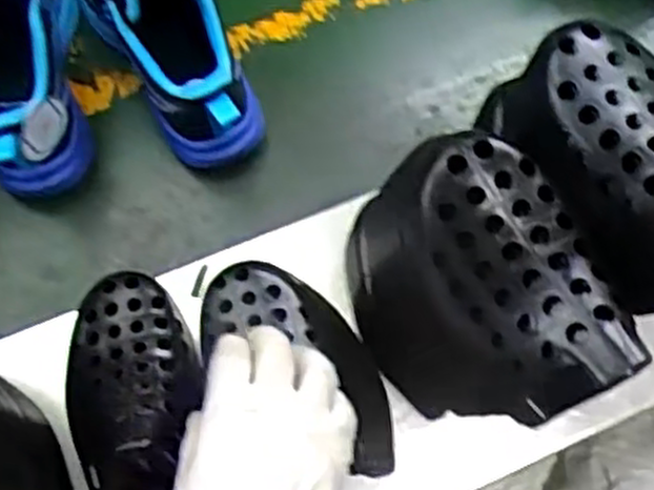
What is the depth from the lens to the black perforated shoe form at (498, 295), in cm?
53.4
